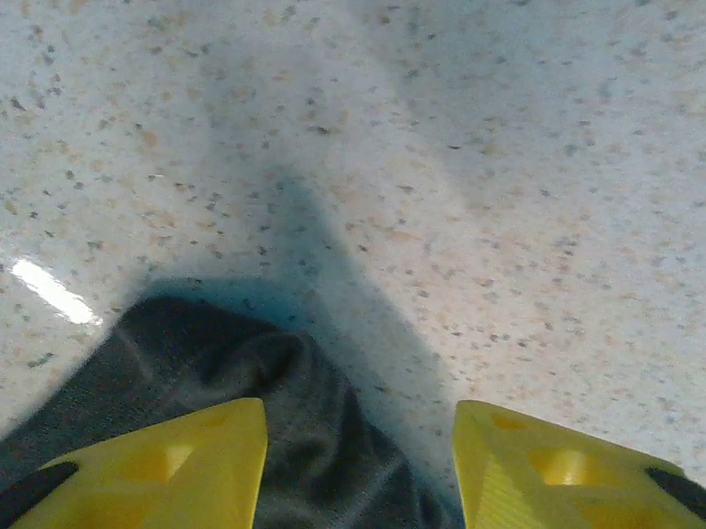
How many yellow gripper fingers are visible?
There are two yellow gripper fingers.
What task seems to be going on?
Handling a dark cloth
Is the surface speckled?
Yes, the surface is covered in small specks.
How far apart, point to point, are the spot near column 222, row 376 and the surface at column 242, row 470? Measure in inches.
1.3
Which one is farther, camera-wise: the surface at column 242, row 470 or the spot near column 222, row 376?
spot near column 222, row 376
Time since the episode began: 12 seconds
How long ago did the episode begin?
The episode began 12 seconds ago.
